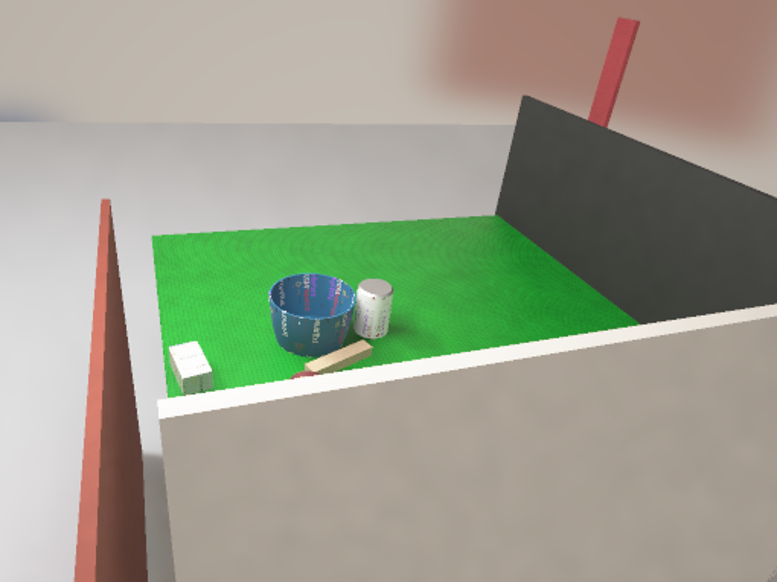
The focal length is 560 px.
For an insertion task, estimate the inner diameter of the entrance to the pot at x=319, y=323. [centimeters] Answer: 16.6 cm
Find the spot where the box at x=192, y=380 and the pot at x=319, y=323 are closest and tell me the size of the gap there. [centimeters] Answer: 14.7 cm
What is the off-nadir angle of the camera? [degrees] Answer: 59°
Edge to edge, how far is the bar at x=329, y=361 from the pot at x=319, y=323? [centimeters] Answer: 1.4 cm
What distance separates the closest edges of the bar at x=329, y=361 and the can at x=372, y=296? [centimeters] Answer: 3.1 cm
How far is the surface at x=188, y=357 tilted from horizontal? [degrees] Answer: 0°
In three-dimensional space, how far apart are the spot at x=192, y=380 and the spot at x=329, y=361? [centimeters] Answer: 25.1 cm
